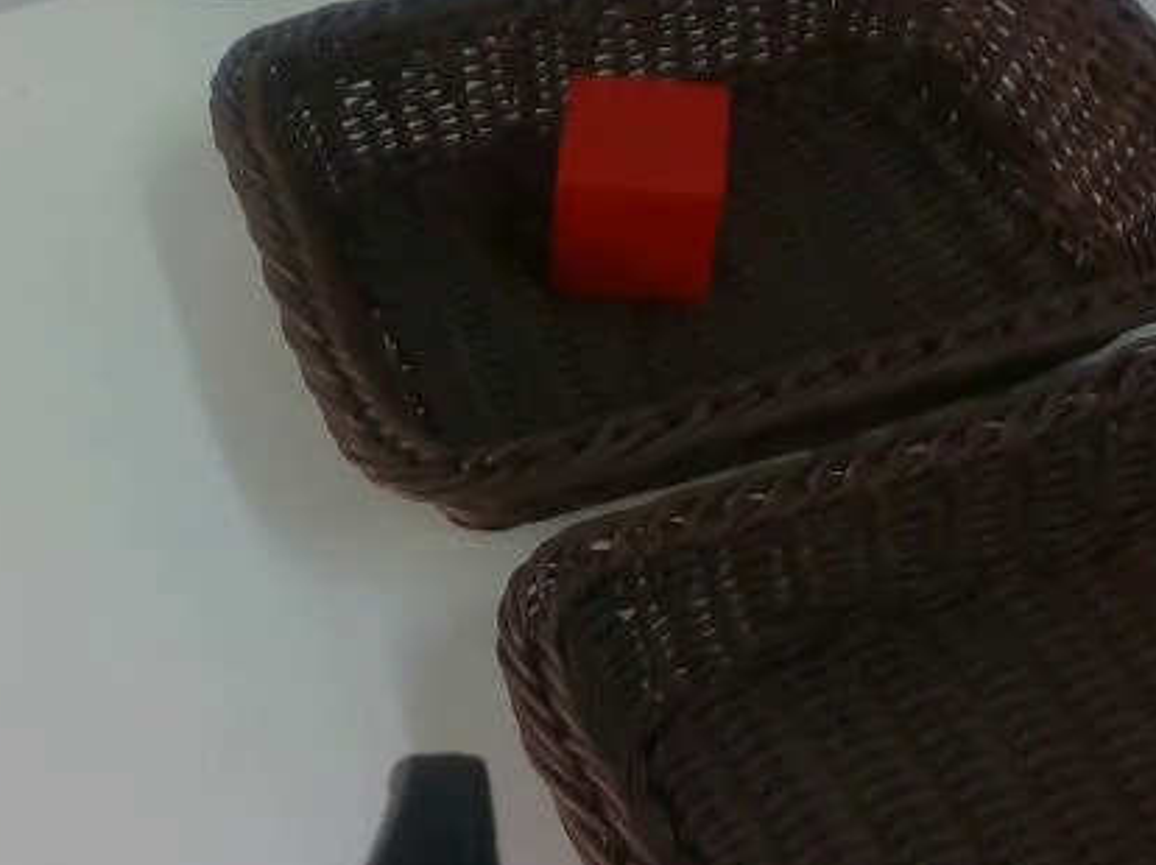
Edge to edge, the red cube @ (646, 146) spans 4.8cm.
